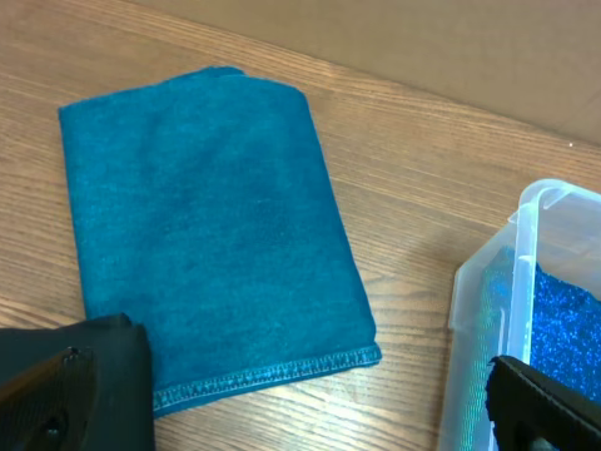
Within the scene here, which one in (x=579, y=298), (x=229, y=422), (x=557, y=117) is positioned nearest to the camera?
(x=229, y=422)

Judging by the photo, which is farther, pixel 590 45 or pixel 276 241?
pixel 590 45

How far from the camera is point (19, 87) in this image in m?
0.43

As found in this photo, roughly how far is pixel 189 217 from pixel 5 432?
0.909 ft

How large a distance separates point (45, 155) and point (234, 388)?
11.67 inches

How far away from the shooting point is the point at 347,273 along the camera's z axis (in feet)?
1.12

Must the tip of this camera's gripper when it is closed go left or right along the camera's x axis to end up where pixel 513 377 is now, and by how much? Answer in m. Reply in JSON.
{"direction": "right", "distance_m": 0.048}

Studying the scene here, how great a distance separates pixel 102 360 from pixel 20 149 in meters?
0.26

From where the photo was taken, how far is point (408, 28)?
44.9 cm

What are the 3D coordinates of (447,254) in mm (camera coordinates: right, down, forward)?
(151, 30, 421)

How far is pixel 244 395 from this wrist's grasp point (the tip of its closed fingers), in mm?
266

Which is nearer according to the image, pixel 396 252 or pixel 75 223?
pixel 75 223

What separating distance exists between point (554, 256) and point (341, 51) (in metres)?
0.32

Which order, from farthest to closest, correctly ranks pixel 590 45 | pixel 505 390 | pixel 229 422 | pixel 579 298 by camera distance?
pixel 590 45 → pixel 579 298 → pixel 229 422 → pixel 505 390

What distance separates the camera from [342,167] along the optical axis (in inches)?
17.55

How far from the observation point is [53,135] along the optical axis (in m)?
0.41

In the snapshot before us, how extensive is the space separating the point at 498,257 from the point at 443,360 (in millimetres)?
111

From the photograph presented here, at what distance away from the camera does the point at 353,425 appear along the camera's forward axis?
13.37 inches

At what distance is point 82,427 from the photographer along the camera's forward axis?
0.290 feet

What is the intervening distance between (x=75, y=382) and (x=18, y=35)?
52.3 centimetres

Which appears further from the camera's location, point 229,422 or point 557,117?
point 557,117

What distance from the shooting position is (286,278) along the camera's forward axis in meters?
0.33

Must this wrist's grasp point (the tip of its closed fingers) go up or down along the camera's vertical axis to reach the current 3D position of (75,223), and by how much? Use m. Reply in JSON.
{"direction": "up", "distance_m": 0.036}

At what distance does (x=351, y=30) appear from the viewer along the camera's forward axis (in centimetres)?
46.8

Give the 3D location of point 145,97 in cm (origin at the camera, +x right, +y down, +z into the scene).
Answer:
(-13.8, -11.5, 35.9)

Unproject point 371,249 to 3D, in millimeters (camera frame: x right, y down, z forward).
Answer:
(71, 24, 410)

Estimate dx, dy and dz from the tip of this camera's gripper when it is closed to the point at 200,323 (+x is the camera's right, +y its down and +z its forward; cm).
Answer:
(-7.2, 4.0, 21.0)
